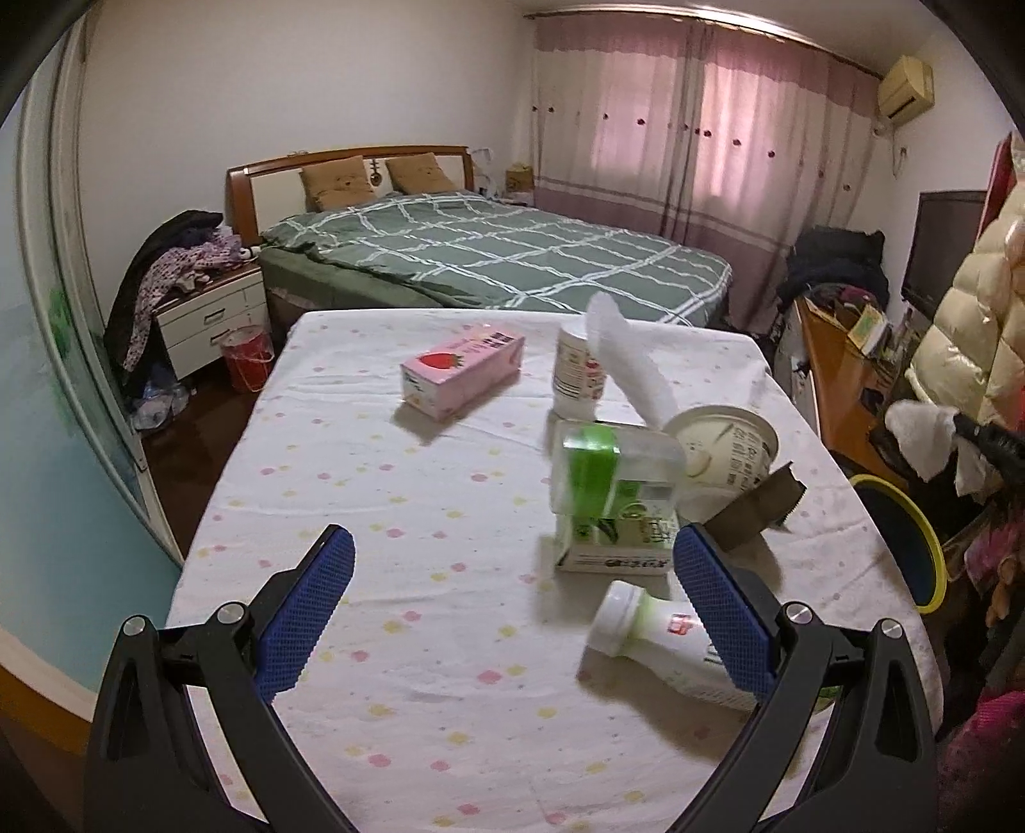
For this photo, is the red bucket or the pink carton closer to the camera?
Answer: the pink carton
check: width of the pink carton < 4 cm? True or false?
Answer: false
